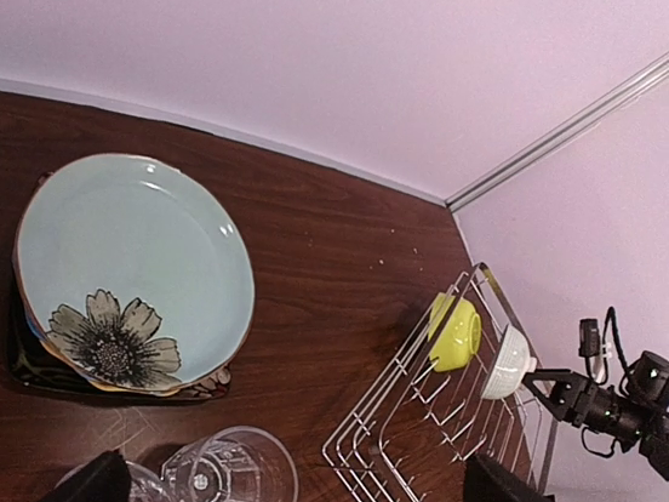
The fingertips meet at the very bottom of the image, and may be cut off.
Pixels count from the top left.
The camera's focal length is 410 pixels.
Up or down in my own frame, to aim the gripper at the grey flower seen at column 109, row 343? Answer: down
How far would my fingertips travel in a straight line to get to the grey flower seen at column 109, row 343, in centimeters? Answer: 21.4cm
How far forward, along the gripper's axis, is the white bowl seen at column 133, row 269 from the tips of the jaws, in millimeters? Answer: 208mm
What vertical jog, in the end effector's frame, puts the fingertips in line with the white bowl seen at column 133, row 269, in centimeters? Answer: down: 3.6cm
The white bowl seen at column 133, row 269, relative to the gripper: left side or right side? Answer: left
